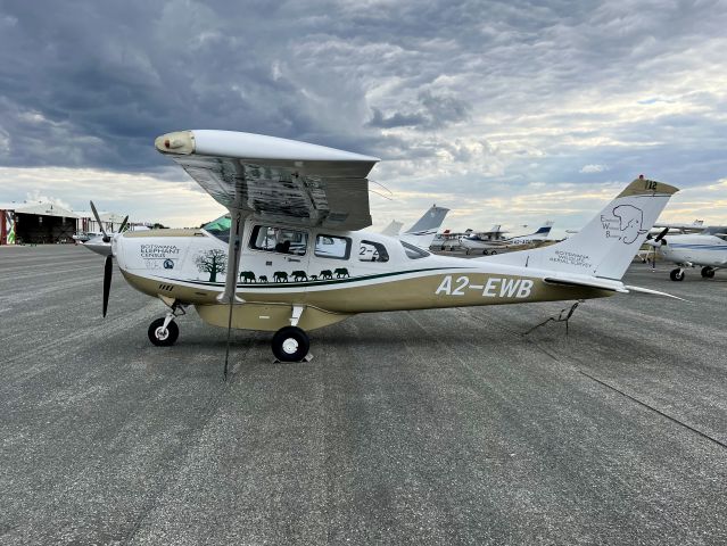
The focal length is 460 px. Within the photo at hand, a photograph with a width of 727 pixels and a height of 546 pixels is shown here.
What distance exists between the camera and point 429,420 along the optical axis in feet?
14.5

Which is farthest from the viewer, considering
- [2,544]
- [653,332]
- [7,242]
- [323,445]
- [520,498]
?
[7,242]

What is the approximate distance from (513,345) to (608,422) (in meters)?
3.48

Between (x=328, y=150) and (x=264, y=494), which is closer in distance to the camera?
(x=264, y=494)

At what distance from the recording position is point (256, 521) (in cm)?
276

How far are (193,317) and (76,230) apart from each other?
7944cm

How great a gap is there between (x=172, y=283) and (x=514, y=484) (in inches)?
225

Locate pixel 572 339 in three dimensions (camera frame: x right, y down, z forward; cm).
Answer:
(386, 123, 858)

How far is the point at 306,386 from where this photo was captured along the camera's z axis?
546 centimetres

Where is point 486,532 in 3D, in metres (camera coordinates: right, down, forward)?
(0.71, 1.51, 2.69)

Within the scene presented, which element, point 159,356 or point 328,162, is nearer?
point 328,162

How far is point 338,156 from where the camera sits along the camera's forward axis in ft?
13.6

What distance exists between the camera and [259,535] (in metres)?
2.63

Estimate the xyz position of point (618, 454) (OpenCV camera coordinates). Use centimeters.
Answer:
(208, 148, 379)

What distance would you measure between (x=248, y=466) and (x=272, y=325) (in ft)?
12.8

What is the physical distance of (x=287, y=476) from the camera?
3.32 meters

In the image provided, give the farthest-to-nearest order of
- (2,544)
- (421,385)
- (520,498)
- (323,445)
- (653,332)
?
(653,332)
(421,385)
(323,445)
(520,498)
(2,544)

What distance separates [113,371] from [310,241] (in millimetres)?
3263

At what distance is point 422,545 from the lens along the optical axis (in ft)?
8.44

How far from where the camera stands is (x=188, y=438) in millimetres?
3924

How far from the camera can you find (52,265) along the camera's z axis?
81.6ft

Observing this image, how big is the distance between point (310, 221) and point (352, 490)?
4695 mm

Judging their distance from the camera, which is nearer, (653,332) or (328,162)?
(328,162)
